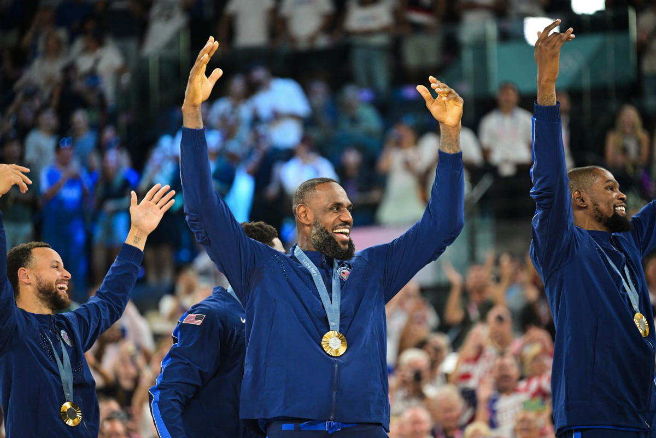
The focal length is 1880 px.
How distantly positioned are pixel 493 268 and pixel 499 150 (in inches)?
67.8

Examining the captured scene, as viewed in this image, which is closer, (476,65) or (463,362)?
(463,362)

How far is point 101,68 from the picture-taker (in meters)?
21.6

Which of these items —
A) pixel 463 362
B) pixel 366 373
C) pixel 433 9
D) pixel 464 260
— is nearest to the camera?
pixel 366 373

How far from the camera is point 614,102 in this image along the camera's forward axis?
17641 millimetres

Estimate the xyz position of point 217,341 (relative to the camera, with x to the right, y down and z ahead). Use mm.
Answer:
(-455, 504, 7727)

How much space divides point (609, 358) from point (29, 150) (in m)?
13.6

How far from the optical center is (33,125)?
2036 centimetres

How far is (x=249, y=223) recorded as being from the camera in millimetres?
8508

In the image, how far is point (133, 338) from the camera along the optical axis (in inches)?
650

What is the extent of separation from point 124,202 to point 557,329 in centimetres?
1228

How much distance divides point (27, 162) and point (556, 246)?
12944 mm

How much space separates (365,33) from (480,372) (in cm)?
786

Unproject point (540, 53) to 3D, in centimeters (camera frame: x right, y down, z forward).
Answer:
(81, -63, 721)

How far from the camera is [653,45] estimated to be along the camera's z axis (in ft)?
59.3

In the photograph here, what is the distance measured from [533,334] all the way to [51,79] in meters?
8.90

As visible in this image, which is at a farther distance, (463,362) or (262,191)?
(262,191)

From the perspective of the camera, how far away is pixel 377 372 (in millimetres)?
6676

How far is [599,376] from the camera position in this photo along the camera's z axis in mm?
7008

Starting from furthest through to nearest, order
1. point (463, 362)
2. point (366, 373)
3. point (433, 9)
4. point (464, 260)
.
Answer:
point (433, 9), point (464, 260), point (463, 362), point (366, 373)

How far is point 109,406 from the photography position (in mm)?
13031

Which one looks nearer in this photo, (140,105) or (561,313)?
(561,313)

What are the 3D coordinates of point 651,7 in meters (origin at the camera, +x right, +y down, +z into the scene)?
(3.15, -2.06, 18.31)
